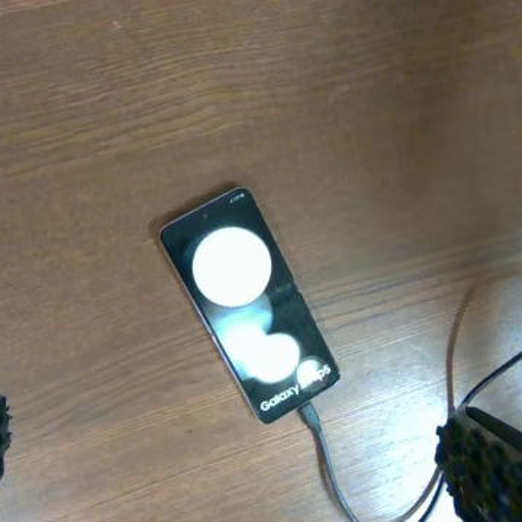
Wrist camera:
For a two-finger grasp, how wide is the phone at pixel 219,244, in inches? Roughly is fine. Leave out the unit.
3
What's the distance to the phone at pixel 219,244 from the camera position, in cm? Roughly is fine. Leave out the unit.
33
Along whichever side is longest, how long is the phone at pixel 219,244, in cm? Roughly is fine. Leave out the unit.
16
